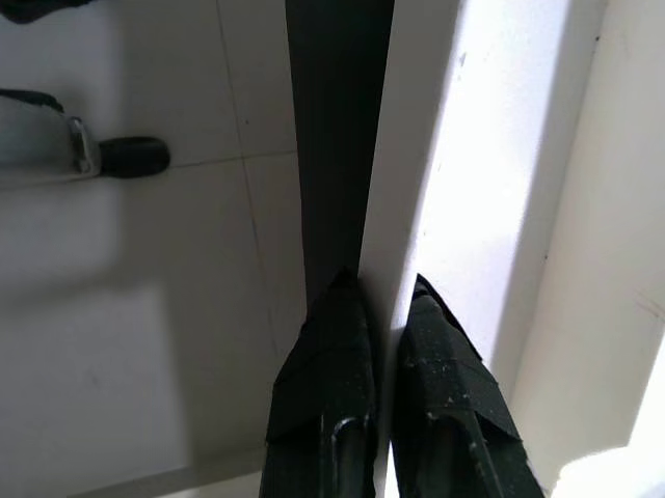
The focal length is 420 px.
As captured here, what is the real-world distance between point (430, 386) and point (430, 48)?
2.13 inches

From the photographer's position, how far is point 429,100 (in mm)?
66

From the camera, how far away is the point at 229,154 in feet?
2.320

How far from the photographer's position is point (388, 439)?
7.1cm

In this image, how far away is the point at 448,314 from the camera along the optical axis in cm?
7.7

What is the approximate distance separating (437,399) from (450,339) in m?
0.012

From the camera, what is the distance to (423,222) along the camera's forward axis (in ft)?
0.221

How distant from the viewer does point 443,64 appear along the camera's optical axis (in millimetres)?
66

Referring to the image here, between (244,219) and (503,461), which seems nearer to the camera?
(503,461)

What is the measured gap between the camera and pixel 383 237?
0.249ft

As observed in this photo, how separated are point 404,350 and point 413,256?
15 millimetres

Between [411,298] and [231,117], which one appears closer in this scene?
[411,298]

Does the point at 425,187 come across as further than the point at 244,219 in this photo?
No

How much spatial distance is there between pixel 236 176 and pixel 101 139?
21.0 cm

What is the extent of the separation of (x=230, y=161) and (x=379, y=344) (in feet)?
2.237

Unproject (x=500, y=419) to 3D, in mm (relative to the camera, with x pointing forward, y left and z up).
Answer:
(63, -25, -26)

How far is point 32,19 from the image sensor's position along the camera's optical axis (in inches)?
22.74

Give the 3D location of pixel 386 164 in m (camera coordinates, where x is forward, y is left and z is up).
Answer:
(0.076, -0.009, 0.015)

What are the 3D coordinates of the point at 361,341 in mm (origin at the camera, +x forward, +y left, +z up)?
(71, -4, -16)

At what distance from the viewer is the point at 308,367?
2.76 inches

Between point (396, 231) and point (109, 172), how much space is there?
668 millimetres
